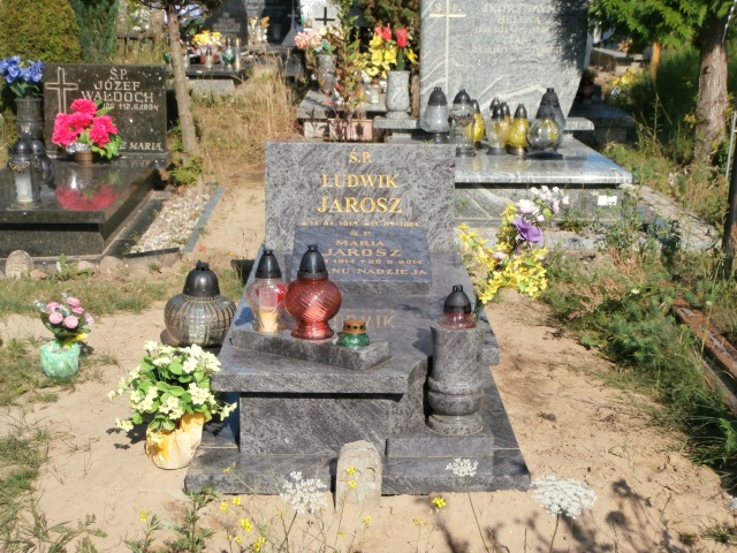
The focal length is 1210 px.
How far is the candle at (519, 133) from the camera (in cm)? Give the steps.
Endpoints: (521, 103), (515, 154)
Real size ≈ 32.7 cm
Apparent size = √((521 − 515)² + (154 − 103)²) = 51 px
Depth = focal length × real size ÷ apparent size = 1210 × 32.7 ÷ 51 = 775.8 cm
